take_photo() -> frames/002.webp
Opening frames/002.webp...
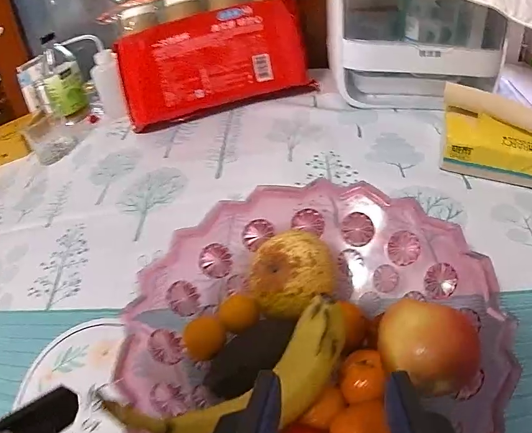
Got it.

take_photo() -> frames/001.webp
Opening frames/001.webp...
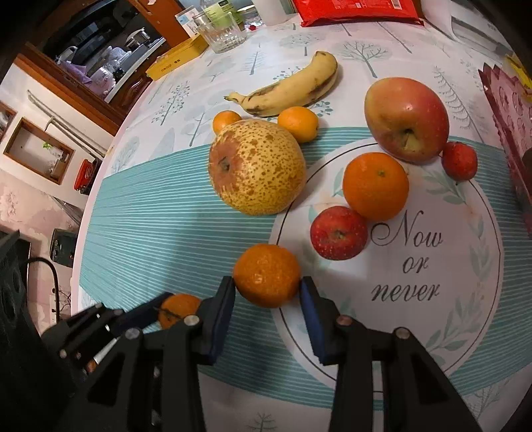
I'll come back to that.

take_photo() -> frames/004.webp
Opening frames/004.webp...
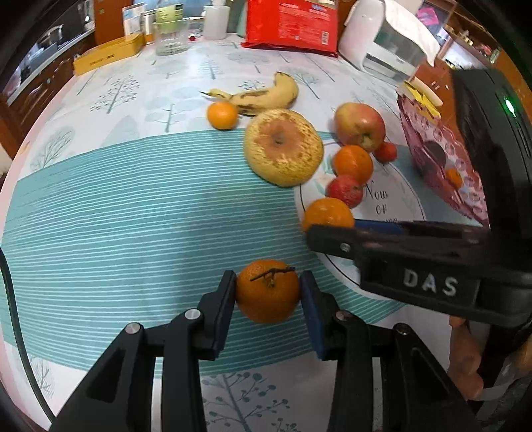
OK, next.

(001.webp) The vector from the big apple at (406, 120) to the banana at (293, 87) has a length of 11.3 cm.
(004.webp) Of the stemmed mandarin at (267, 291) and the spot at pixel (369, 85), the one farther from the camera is the spot at pixel (369, 85).
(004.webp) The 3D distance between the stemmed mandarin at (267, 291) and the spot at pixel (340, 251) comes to 4.8 cm.
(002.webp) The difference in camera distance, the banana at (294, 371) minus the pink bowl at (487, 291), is -3.2 cm.
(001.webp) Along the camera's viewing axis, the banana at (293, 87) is 15.7 cm out.
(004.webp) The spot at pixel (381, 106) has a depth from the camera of 34.6 cm.
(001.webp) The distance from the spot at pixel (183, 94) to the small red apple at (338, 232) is 35.9 cm.
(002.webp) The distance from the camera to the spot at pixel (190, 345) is 26.3 cm.
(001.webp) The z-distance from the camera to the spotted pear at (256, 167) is 11.0 cm.
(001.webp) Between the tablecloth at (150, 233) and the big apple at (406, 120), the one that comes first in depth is the big apple.
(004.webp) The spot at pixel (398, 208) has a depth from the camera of 21.8 cm.
